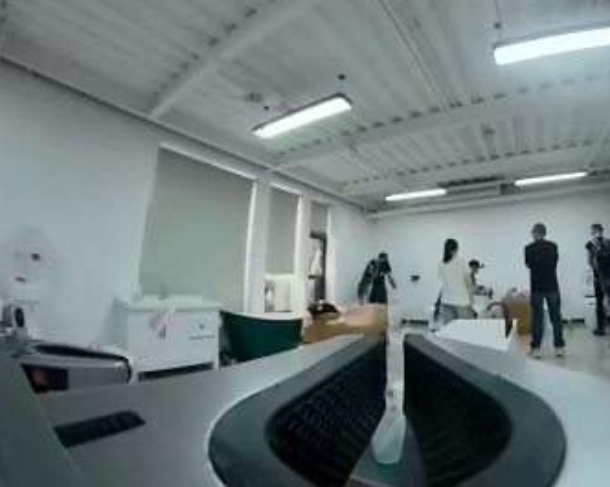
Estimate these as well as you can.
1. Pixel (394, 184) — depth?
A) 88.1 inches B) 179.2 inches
B
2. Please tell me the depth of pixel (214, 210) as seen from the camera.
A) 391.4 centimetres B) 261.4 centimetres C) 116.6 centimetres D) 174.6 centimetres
A
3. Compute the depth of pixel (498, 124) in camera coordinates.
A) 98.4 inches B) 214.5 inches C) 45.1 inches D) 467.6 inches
A
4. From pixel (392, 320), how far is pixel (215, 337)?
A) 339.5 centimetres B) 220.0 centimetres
A
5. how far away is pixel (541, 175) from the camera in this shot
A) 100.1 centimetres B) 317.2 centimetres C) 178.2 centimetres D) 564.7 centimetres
B
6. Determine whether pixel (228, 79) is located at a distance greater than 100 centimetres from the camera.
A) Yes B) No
A
